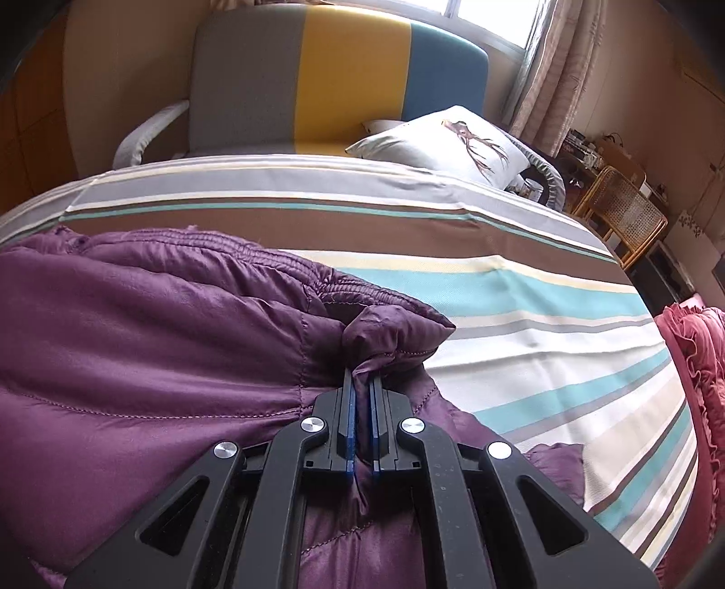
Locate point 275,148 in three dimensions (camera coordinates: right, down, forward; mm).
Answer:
(-265, -471, 727)

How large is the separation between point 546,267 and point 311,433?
26.9 cm

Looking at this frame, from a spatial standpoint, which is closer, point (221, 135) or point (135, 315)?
point (135, 315)

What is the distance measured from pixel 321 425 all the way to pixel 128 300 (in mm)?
87

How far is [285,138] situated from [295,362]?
0.90 meters

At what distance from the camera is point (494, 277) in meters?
0.20

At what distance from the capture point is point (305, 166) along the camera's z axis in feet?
0.85

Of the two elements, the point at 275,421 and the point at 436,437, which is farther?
the point at 275,421

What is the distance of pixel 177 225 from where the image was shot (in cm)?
17.8

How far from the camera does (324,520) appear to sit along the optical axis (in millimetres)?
69

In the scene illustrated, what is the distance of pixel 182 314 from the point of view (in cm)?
9.0

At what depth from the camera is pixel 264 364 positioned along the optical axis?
0.10 m

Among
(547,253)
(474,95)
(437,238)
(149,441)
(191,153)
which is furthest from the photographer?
(474,95)

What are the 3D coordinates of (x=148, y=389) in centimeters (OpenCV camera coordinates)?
(-7.7, 3.0, 7.6)

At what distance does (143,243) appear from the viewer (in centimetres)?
9.8

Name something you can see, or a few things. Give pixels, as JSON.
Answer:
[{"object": "elastic shirred band", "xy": [214, 242]}]

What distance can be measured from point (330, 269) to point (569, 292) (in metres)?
0.24

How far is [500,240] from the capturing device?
0.785ft
